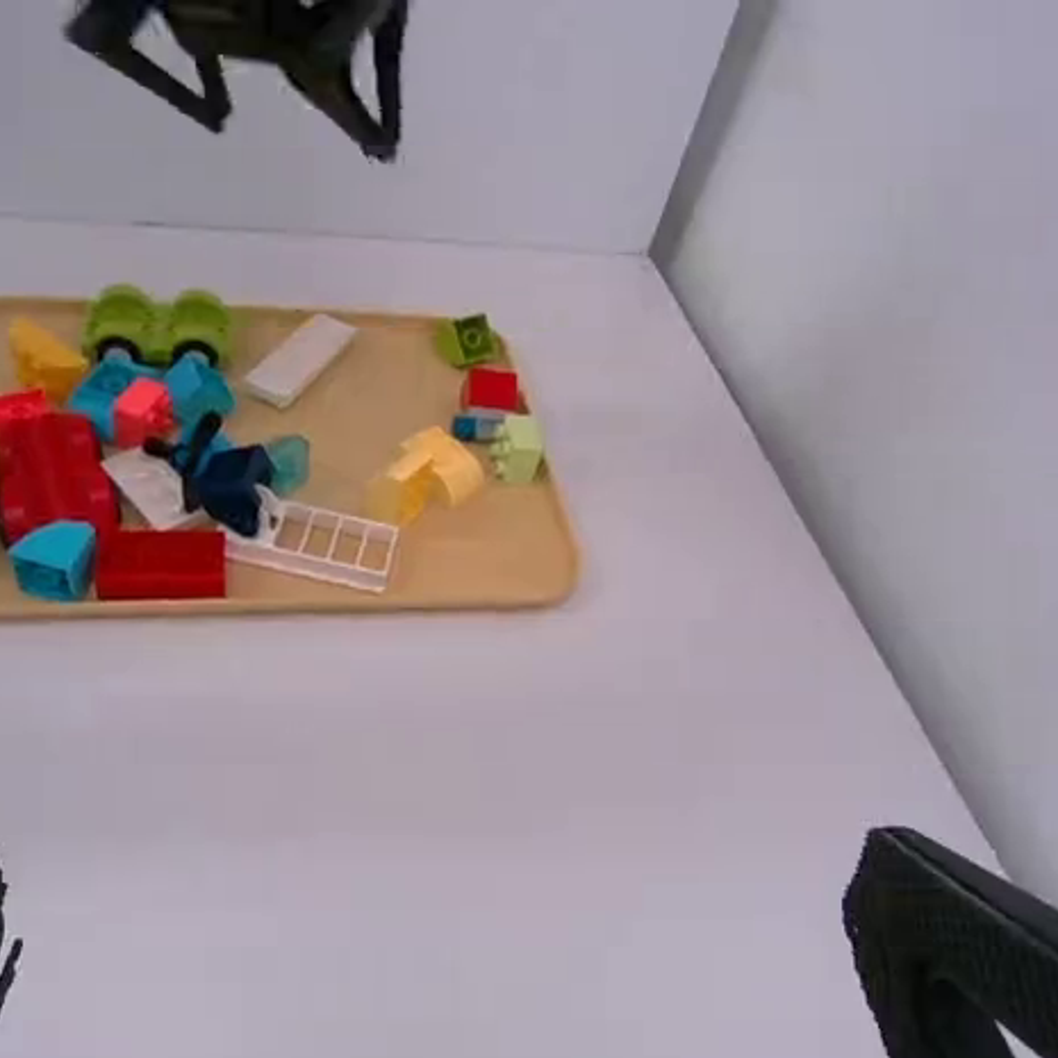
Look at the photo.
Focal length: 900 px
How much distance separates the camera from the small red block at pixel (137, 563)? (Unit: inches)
17.8 inches
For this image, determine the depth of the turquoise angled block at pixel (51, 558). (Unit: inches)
17.1 inches
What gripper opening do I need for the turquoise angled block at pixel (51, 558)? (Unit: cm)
3.7 centimeters
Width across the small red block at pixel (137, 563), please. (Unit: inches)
1.3 inches
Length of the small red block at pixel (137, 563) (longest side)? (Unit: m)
0.063 meters
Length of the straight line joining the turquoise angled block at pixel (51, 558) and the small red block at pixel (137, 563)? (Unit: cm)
4.1 centimeters
